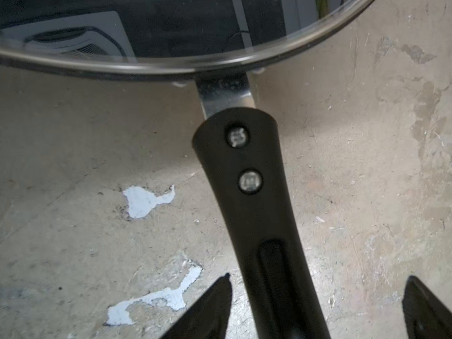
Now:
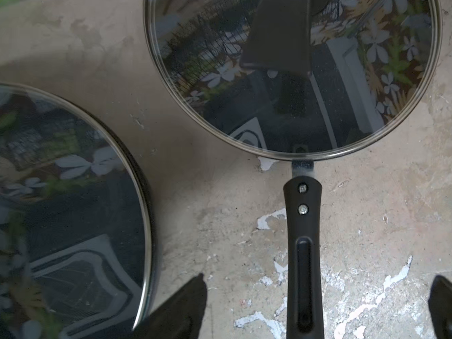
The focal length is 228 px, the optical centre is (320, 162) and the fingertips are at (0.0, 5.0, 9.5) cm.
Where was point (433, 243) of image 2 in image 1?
[383, 330]
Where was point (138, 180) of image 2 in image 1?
out of view
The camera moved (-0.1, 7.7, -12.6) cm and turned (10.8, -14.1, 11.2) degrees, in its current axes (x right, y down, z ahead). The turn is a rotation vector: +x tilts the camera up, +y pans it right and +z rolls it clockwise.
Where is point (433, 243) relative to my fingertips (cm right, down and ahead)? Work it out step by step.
Same point in image 1: (383, 330)
Lens distortion: small
Corrected for the turn = (383, 330) rotated by (-10.8, 14.1, -11.2) degrees = (520, 413)
Disparity in y = 413 - 243 = 170 px
Pixels from centre = 413 - 162 = 251 px
Depth = (focal length * move down - pixels from centre * move ahead) / disparity = (228 * 7.7 - 251 * (-12.6)) / 170 = (1755.6 - (-3162.6)) / 170 = 4918.2 / 170 = 28.9 cm
Right of the camera: about 14.3 cm
Down from the camera: about 9.6 cm
From the fingertips = (right, down, depth) - fingertips = (14.3, 9.6, 28.9) - (0.0, 5.0, 9.5) = (14.3, 4.6, 19.4) cm
Would closing now pinch that exact spot? no
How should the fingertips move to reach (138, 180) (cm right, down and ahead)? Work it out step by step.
Same point in image 1: out of view, so can't triangulate
Estimated depth: about 19.9 cm
Right of the camera = (x - centre x) * depth / focal length = (138 - 320) * 19.9 / 228 = -15.9 cm
Down from the camera = (y - centre y) * depth / focal length = (180 - 162) * 19.9 / 228 = 1.6 cm
From the fingertips = (right, down, depth) - fingertips = (-15.9, 1.6, 19.9) - (0.0, 5.0, 9.5) = (-15.9, -3.4, 10.4) cm
Would closing now pinch that exact spot? no
